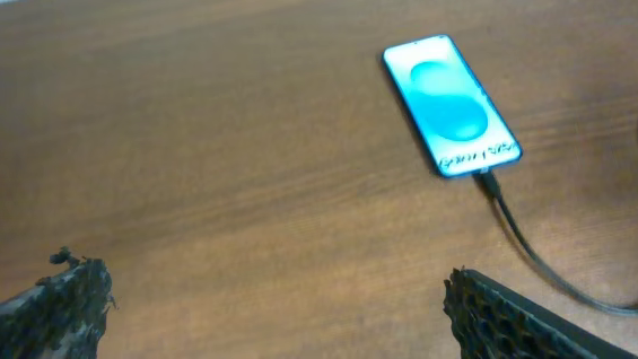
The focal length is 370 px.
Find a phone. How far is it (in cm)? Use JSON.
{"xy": [469, 138], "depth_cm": 33.2}
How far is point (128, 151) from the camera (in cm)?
37.4
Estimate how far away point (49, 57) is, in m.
0.46
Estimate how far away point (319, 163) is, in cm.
34.5
